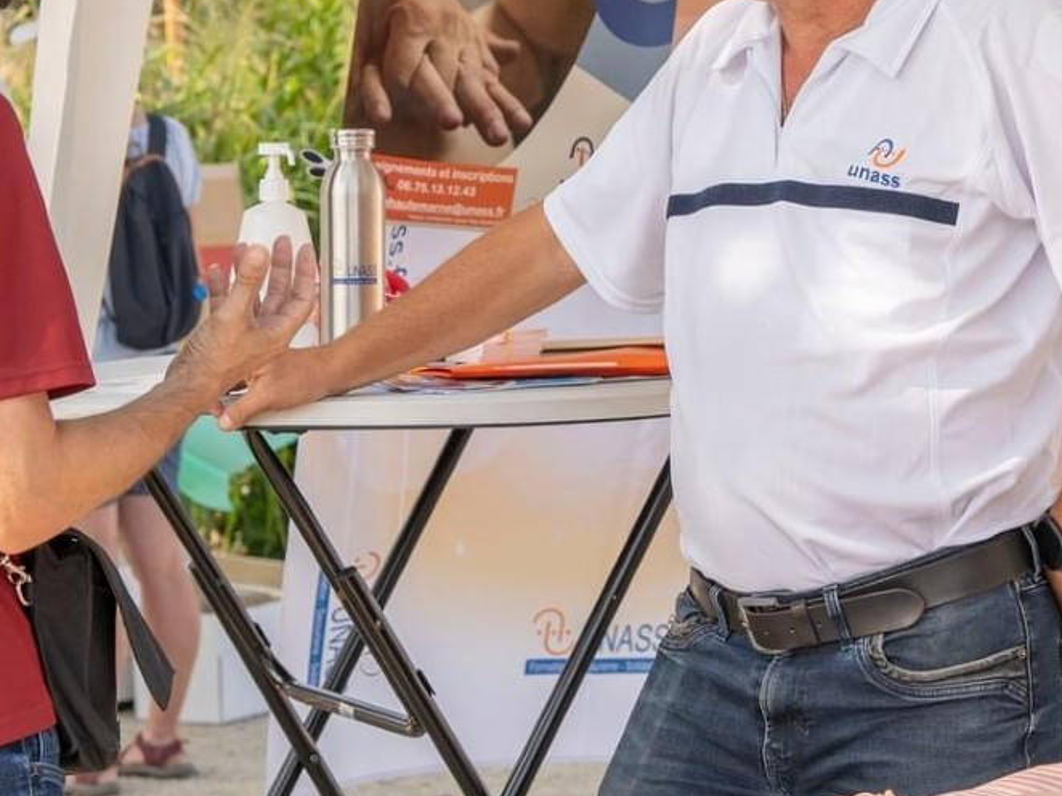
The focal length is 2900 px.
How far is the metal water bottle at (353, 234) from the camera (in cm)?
372.9
